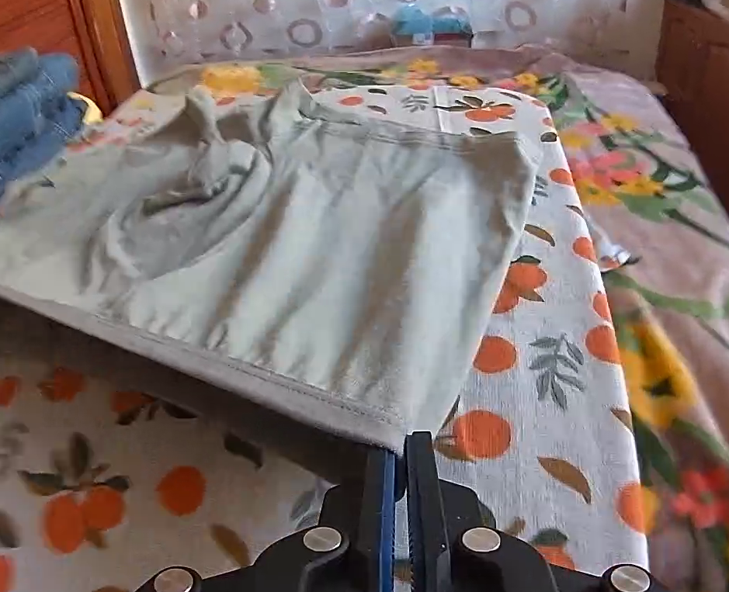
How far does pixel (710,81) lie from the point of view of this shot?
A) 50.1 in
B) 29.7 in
A) 50.1 in
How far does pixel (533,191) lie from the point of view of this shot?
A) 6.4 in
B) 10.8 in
B) 10.8 in
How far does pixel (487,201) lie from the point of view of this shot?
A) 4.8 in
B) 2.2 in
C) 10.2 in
C) 10.2 in
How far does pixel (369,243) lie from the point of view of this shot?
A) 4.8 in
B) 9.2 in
B) 9.2 in
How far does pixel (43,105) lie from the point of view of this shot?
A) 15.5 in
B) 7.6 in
A) 15.5 in
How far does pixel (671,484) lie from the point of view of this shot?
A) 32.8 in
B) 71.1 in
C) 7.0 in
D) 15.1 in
D) 15.1 in
